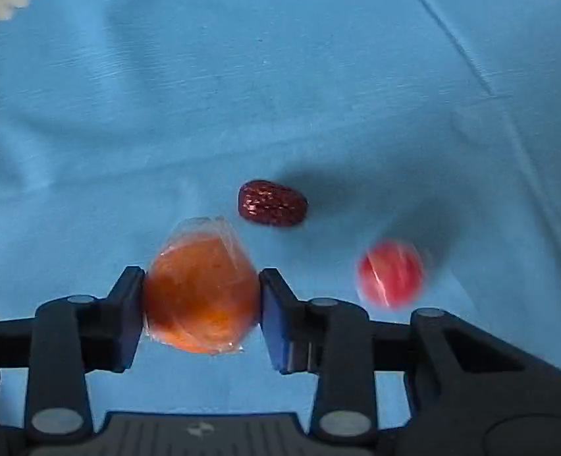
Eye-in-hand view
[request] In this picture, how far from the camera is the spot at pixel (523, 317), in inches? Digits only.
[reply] 9.4
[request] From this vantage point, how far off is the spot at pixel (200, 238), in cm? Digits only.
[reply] 14.0
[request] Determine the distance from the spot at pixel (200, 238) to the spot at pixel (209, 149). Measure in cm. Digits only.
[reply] 10.9
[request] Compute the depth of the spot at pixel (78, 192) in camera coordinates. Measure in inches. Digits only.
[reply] 8.4
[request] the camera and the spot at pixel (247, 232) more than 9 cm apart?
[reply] Yes.
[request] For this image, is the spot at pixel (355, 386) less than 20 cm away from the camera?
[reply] Yes.
